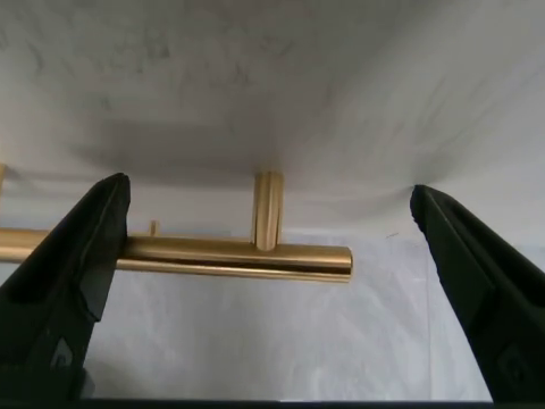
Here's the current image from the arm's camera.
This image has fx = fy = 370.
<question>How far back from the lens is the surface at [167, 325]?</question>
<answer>Roughly 0.473 m from the viewpoint.</answer>
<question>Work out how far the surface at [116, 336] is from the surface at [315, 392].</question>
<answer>0.260 m</answer>
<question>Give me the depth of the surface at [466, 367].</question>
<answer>The surface at [466, 367] sits about 0.481 m away.</answer>
